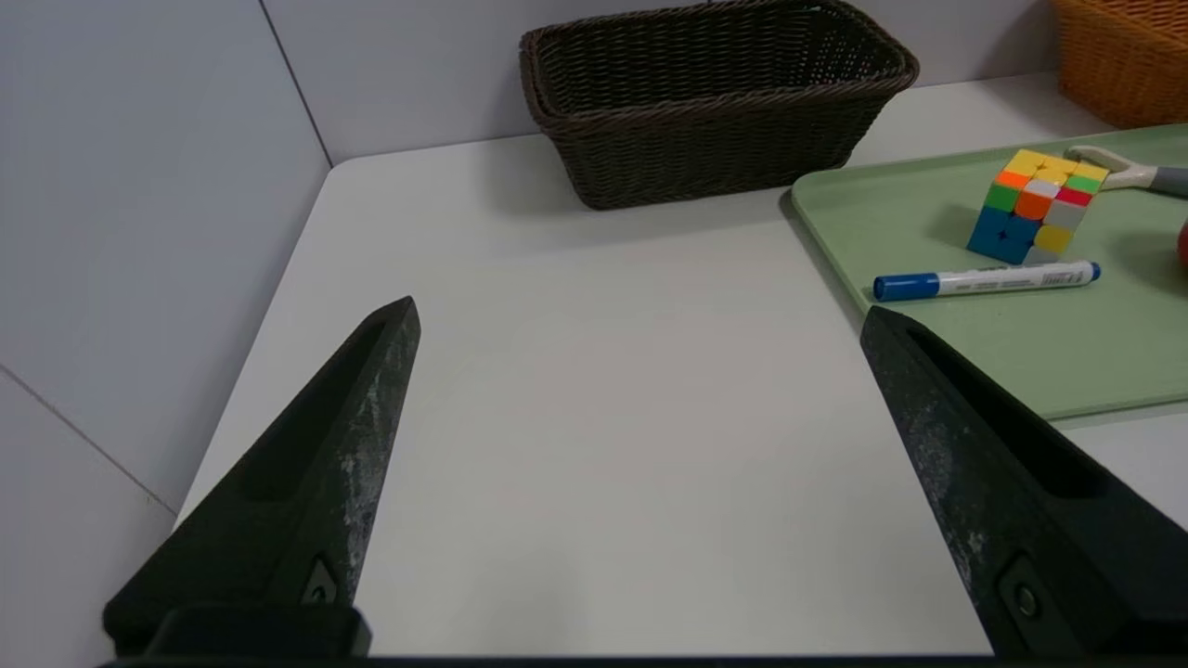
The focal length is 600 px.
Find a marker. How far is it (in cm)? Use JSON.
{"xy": [987, 280], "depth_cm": 38.9}
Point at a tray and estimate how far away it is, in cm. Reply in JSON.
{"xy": [1095, 362], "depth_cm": 35.3}
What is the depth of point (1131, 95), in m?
0.52
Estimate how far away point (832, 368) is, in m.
0.37
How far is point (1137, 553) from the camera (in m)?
0.07
